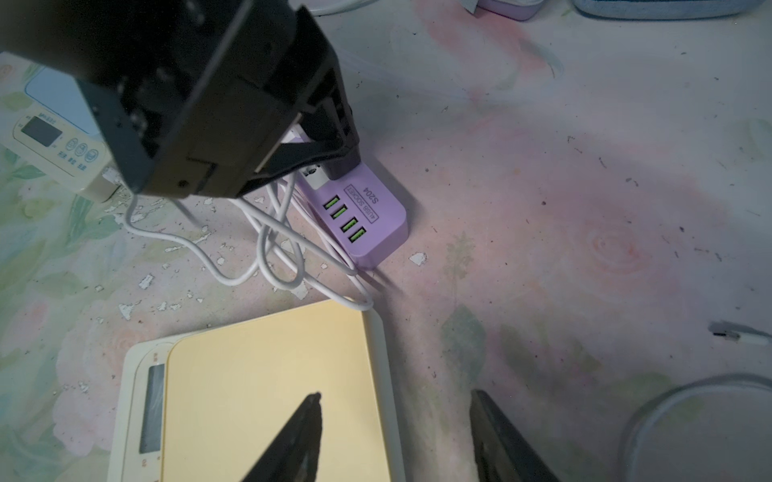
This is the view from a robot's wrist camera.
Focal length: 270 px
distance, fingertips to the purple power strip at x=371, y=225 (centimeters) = 11.4
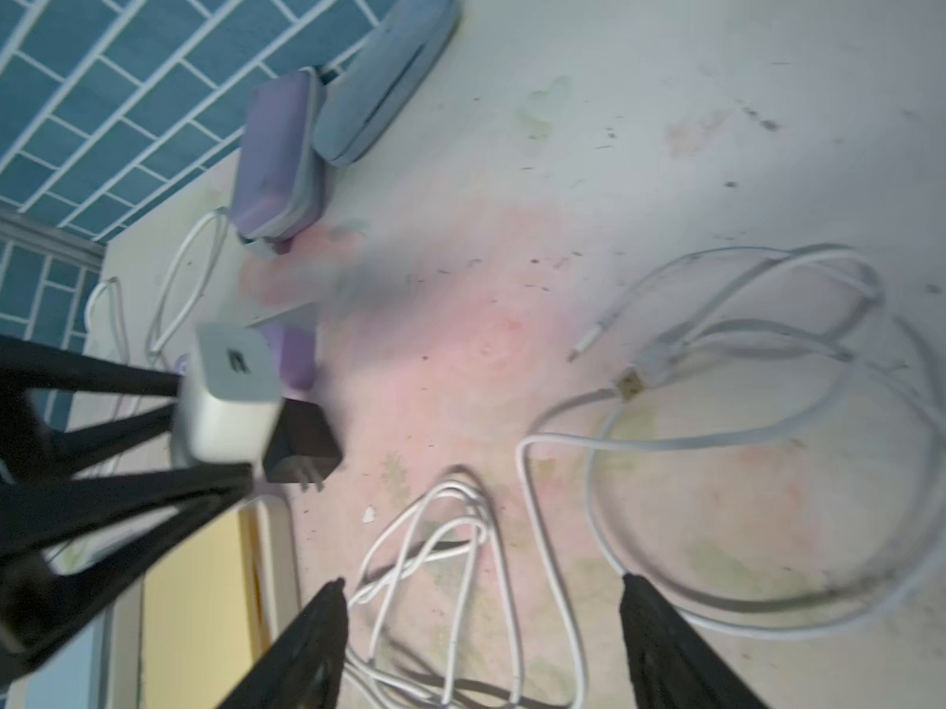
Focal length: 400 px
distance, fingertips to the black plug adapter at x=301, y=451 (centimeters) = 20.6
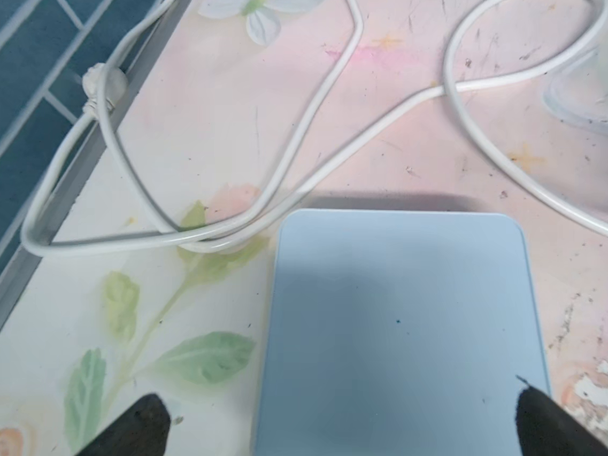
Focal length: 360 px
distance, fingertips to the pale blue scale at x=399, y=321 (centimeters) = 7.6
